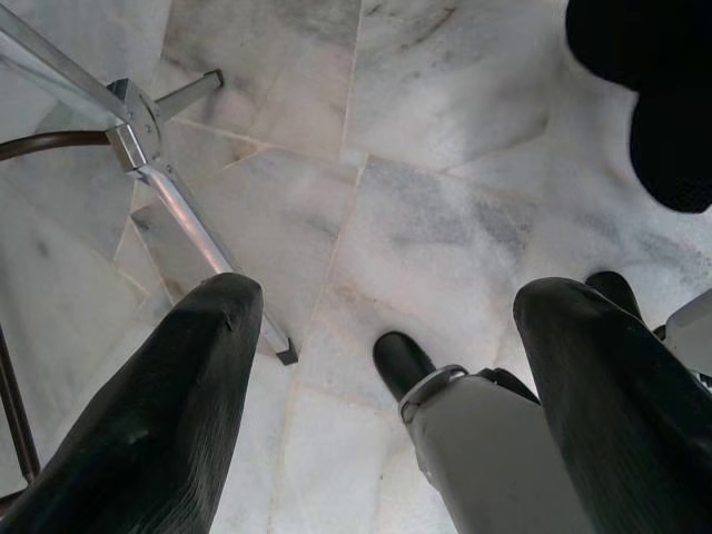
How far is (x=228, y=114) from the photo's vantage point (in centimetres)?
69.7

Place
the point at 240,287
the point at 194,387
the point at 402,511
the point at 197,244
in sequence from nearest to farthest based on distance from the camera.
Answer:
the point at 194,387 < the point at 240,287 < the point at 197,244 < the point at 402,511

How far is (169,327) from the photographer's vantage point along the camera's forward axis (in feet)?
0.233

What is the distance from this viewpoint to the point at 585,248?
644 millimetres

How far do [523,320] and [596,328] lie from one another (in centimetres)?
2.6

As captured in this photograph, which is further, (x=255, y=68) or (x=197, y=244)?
(x=255, y=68)

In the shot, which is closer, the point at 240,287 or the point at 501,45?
the point at 240,287

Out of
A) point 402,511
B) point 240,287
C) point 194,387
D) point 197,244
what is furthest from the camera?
point 402,511

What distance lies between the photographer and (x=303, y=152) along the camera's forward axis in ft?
2.245

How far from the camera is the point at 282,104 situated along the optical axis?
69.4cm

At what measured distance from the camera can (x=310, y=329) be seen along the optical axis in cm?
65.5

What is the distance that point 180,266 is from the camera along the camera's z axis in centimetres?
67.9

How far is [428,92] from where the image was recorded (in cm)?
68.4

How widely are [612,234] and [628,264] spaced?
0.155 feet

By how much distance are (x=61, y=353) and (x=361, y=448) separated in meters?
0.473

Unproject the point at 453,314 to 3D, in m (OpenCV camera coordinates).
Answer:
(0.133, 0.065, 0.646)

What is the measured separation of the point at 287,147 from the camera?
68.7cm

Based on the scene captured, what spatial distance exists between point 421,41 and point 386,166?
20.5cm

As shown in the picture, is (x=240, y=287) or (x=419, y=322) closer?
(x=240, y=287)

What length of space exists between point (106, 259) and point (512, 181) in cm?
62.2

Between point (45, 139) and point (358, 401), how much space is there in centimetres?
55.6

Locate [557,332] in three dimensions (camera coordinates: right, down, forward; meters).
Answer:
(0.037, 0.012, 0.084)

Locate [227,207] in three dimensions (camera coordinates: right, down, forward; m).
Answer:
(-0.200, -0.092, 0.682)
